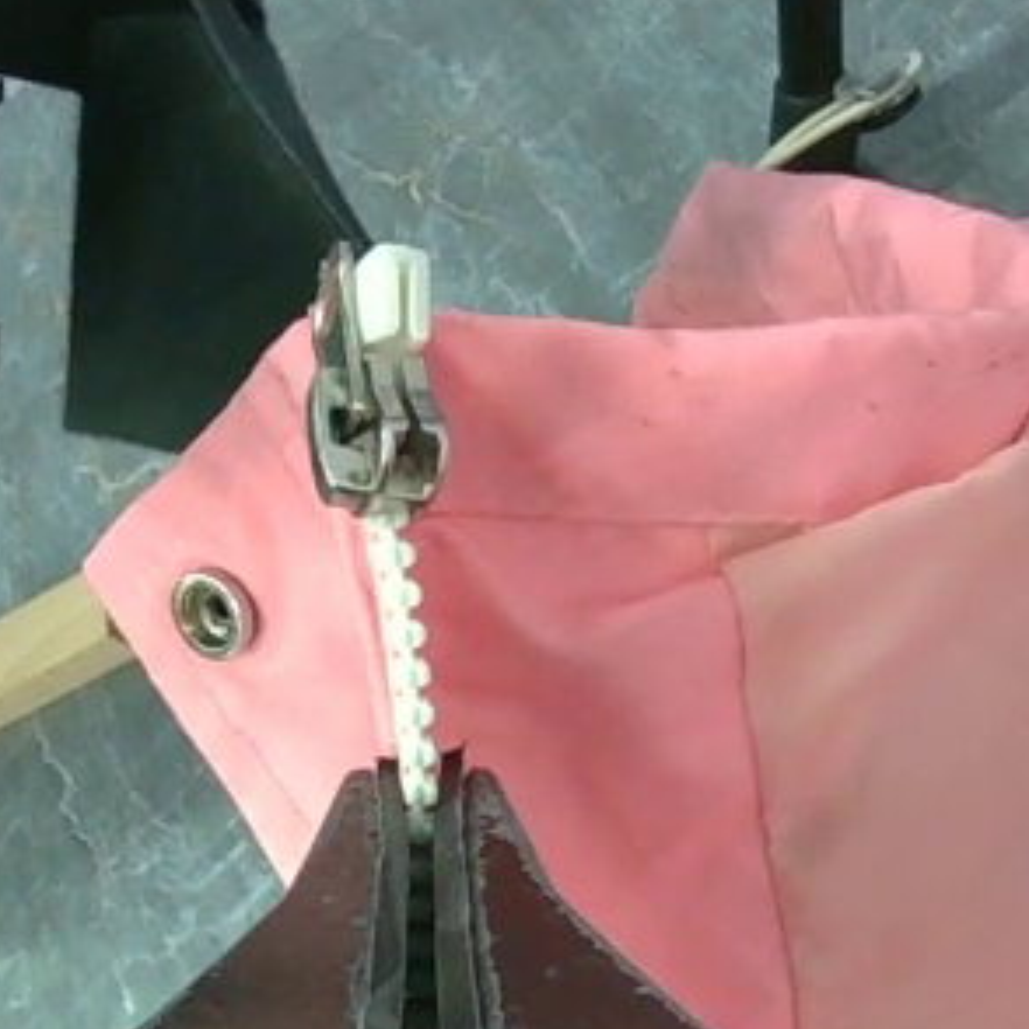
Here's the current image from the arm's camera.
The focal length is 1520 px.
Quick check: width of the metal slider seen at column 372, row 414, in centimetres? roughly 1.0 centimetres
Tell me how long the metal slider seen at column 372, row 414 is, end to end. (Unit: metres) roughly 0.022 metres
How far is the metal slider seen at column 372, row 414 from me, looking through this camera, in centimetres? roughly 13.1 centimetres
